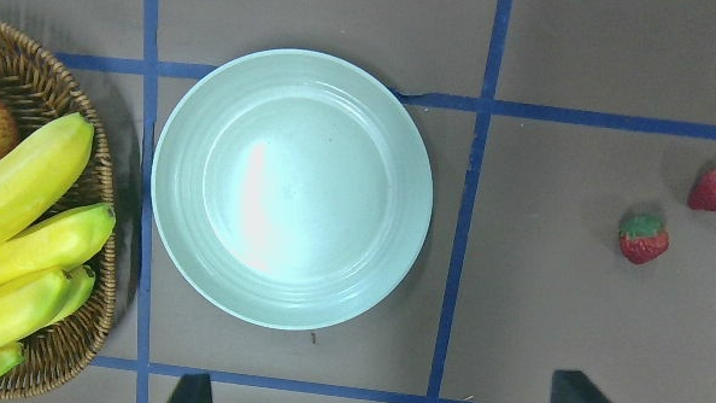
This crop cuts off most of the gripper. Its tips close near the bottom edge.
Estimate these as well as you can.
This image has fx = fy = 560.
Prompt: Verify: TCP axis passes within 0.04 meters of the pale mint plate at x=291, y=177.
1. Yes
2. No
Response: 2. No

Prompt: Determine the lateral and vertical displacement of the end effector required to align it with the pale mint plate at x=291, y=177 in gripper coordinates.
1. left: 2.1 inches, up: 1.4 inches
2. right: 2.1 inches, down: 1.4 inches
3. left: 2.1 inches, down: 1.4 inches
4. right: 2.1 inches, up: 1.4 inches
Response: 1. left: 2.1 inches, up: 1.4 inches

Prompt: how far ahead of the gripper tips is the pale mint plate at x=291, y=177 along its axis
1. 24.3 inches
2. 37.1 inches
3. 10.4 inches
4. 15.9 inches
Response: 3. 10.4 inches

